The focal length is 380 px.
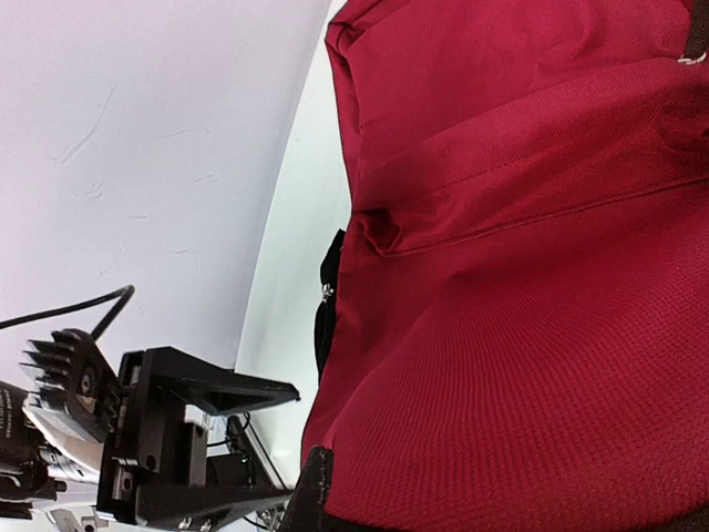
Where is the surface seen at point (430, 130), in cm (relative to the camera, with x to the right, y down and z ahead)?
(5.2, -8.5, 22.3)

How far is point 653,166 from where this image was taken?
0.122 metres

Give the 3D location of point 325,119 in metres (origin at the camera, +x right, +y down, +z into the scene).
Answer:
(-0.026, -0.179, 0.441)

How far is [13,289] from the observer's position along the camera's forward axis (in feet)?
1.306

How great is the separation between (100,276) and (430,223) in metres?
0.472

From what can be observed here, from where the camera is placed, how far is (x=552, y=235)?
0.164m

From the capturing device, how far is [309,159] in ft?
1.525

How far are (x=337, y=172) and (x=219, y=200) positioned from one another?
0.667 feet

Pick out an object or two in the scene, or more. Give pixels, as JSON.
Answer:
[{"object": "cloth", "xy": [532, 277]}]

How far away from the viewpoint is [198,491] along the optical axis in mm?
159

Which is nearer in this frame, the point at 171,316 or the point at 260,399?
the point at 260,399

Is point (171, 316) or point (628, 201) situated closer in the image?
point (628, 201)

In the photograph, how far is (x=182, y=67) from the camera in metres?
0.416

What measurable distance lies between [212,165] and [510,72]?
0.420 metres

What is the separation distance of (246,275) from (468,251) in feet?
1.474

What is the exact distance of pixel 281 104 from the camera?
19.96 inches

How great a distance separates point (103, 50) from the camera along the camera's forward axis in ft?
1.160

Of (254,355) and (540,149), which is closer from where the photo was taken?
(540,149)
